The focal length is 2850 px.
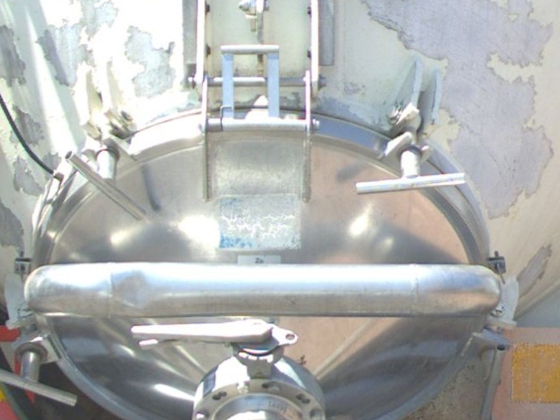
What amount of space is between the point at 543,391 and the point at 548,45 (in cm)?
81

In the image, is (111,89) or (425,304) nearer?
(425,304)

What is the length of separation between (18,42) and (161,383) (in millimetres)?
749

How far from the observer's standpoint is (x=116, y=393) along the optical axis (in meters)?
5.45

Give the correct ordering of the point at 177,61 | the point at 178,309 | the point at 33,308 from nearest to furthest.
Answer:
the point at 178,309 → the point at 177,61 → the point at 33,308

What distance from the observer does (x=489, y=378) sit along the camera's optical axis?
544cm

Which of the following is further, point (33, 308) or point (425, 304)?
point (33, 308)

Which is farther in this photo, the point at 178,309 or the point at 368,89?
the point at 368,89

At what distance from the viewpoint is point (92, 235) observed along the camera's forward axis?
5460 mm

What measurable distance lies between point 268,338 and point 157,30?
611 mm

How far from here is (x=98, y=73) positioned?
5.14m

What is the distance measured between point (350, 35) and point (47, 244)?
2.41 ft

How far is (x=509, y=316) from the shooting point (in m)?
5.41

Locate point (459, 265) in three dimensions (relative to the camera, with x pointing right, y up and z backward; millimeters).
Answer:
(322, -99, -5092)

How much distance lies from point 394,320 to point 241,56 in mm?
554

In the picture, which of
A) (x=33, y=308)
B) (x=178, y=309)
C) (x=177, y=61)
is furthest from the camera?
(x=33, y=308)

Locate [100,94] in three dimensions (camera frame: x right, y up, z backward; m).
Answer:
(-0.32, 0.21, -5.11)

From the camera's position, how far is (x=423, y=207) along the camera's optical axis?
4824mm

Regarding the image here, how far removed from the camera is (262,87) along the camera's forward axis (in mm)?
5062

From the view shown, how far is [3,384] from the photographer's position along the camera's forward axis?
571cm

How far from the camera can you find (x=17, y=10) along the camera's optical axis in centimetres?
516

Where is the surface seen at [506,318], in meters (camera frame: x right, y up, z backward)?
(0.38, -0.18, -4.78)

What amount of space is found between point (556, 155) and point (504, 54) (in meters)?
0.25
